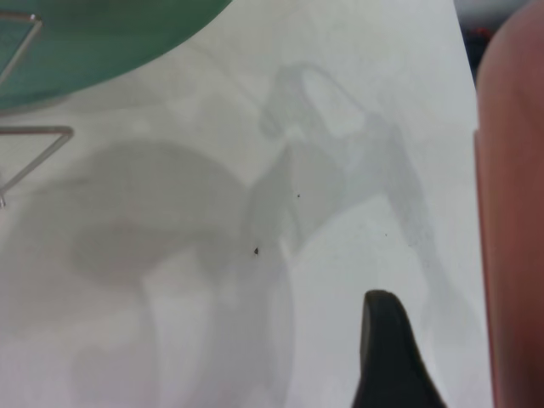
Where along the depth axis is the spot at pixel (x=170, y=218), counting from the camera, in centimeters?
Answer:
30.8
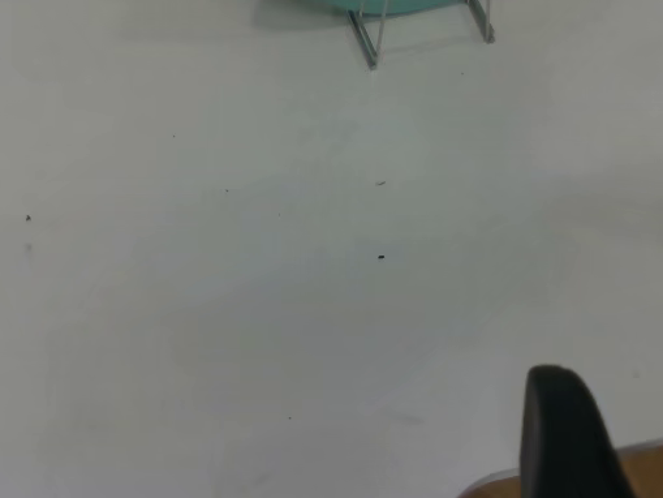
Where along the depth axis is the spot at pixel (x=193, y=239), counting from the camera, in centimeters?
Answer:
48.6
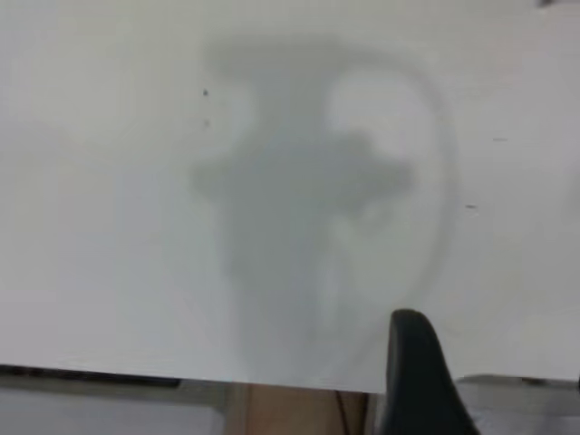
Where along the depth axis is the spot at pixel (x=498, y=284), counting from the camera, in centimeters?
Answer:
43.6
